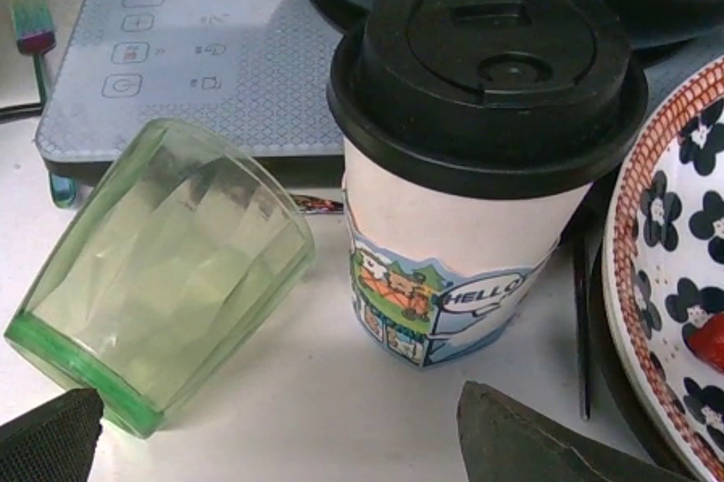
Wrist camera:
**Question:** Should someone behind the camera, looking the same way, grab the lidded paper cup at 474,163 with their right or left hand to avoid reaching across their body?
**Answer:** Right

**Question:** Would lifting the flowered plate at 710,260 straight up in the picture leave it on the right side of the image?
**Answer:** Yes

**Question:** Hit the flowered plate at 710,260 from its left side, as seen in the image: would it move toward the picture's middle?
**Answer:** No

